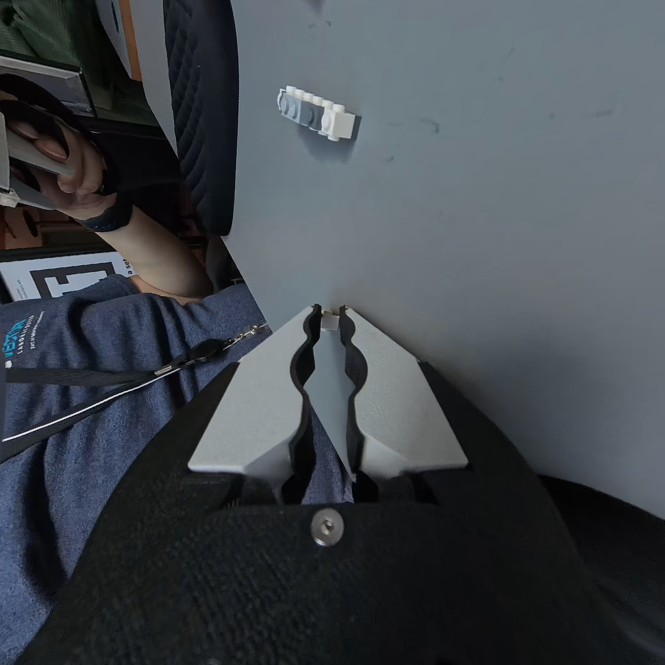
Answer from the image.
Could you tell me how far apart the grey table at 504,215 and the small white brick at 330,321 really are? Report lengths in centimetres. Leave out the unit.
=> 10.0
Could you tell me how far apart the point at 635,372 and the point at 466,432 really are? Report lengths in centimetres. Leave out the unit.
=> 4.1
Could you tell me how far apart the point at 77,115 and the point at 20,168 really are? Report lengths in centimetres. Leave out the unit.
=> 45.1
